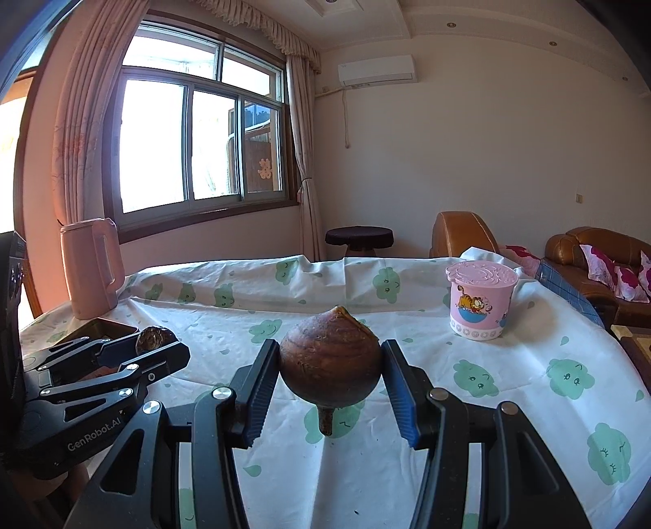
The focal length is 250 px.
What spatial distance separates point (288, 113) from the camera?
2.052 meters

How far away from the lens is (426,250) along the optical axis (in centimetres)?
230.9

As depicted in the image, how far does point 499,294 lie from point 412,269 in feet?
0.554

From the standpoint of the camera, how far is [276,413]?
7.87 inches

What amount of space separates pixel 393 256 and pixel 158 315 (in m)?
2.323

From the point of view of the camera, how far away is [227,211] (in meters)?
1.615

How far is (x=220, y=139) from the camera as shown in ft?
5.110

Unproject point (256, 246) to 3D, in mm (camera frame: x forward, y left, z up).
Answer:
(1937, 576, 273)

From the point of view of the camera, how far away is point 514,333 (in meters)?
0.266

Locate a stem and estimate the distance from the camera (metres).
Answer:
(330,366), 0.096 metres

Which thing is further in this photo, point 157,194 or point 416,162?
point 416,162

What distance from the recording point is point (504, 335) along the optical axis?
10.83 inches

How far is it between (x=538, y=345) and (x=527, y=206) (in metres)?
2.347

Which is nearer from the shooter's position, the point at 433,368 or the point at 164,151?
the point at 433,368

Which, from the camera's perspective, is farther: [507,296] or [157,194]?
[157,194]

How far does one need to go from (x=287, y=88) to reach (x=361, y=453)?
2.738m

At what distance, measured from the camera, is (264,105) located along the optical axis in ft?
5.984

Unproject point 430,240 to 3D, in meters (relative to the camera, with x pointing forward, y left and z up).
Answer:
(2.267, -0.989, 0.386)
